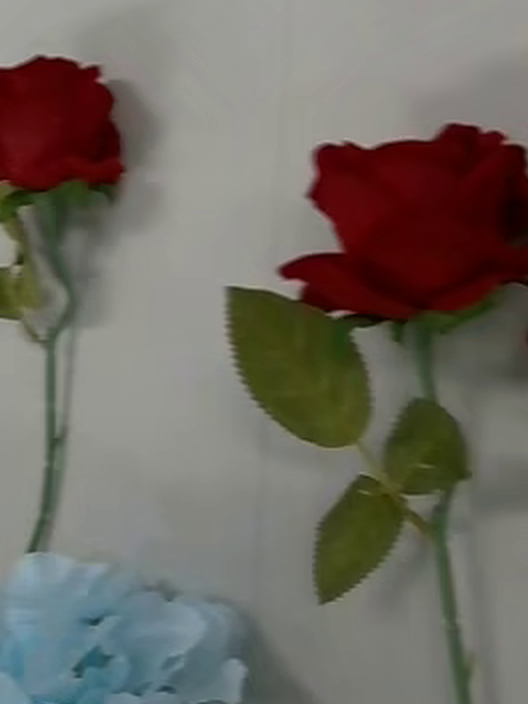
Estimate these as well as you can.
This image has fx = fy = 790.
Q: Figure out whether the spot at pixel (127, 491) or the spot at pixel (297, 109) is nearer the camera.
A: spot at pixel (297, 109)
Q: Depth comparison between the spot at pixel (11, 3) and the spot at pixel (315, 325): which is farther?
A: spot at pixel (11, 3)
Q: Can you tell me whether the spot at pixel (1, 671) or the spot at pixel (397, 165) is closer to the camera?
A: spot at pixel (397, 165)
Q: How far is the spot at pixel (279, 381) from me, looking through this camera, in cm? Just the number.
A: 29.0
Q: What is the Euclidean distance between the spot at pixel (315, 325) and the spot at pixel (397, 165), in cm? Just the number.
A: 6.3
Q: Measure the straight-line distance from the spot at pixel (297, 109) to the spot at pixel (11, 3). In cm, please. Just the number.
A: 23.1
